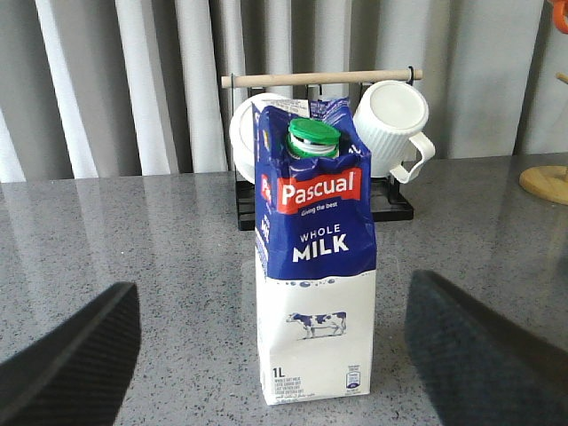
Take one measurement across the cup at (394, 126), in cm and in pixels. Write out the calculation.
Physical size ≈ 12.0 cm
Opposite edges: (379, 81), (412, 179)
Apparent size = √((412 - 379)² + (179 - 81)²) = 103 px
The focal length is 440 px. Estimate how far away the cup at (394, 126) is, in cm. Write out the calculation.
Distance from the camera = focal length × physical size / apparent size = 440 × 12.0 / 103 = 51.3 cm
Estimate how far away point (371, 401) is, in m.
0.311
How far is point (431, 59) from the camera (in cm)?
69.7
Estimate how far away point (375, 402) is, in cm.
31.0
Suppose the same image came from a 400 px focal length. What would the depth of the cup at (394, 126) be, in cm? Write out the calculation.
Distance from the camera = focal length × physical size / apparent size = 400 × 12.0 / 103 = 46.6 cm
